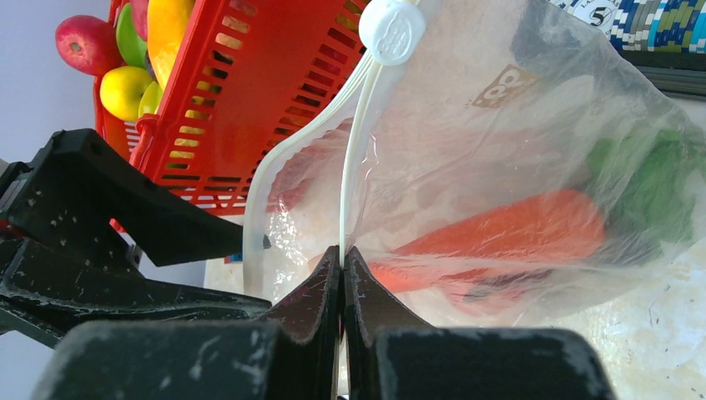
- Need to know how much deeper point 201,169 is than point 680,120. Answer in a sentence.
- That's about 6.1 inches.
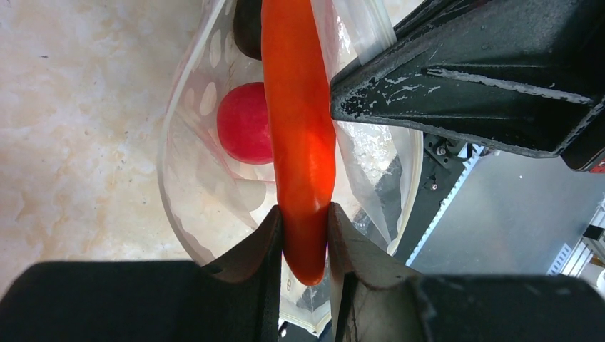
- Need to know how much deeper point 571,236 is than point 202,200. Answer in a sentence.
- That's about 11.8 inches.
